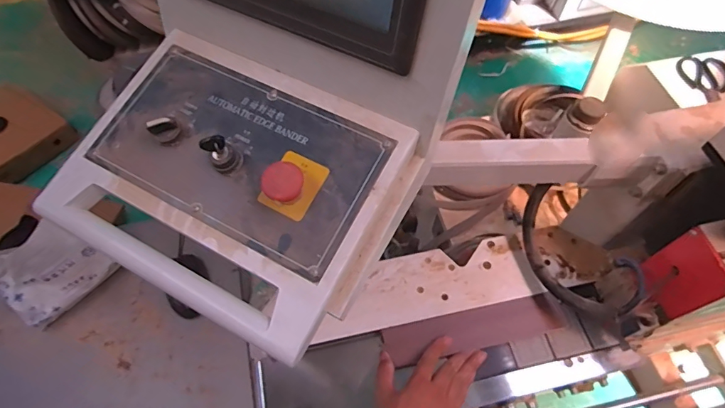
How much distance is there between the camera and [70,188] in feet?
1.463

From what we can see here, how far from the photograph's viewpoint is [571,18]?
2.147 m

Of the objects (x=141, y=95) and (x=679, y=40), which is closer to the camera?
(x=141, y=95)

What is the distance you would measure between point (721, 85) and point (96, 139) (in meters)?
1.206

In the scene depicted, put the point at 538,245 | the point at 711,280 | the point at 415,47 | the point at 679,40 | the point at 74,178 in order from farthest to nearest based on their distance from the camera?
the point at 679,40 → the point at 538,245 → the point at 711,280 → the point at 74,178 → the point at 415,47

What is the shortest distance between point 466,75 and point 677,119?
5.428 ft

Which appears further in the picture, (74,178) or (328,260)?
(74,178)

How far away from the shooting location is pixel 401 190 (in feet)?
1.449

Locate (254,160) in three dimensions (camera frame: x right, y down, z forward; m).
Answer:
(-0.110, -0.044, 0.443)

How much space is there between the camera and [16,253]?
63.5 centimetres

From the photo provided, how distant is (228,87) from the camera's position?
47.2 cm

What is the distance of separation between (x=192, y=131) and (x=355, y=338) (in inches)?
16.02

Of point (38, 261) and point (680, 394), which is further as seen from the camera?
point (680, 394)

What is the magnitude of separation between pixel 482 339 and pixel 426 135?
0.388 meters

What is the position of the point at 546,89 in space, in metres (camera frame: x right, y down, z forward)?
(0.507, -0.315, 1.192)

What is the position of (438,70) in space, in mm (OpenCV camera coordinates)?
(67, -117, 380)

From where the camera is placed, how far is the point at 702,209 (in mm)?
581

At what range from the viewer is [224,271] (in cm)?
75.1

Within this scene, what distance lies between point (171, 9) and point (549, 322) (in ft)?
2.199

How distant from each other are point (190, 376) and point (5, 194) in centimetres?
142.6

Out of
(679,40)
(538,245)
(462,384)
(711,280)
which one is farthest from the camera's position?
(679,40)

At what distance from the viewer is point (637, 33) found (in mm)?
2200

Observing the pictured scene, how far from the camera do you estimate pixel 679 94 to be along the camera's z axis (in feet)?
3.182
